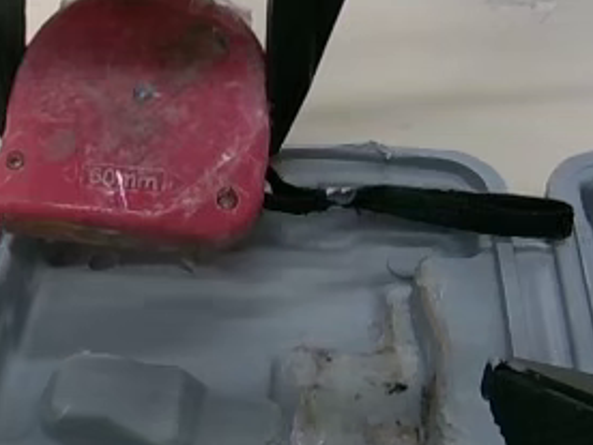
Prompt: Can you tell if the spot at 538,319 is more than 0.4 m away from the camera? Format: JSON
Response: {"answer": false}

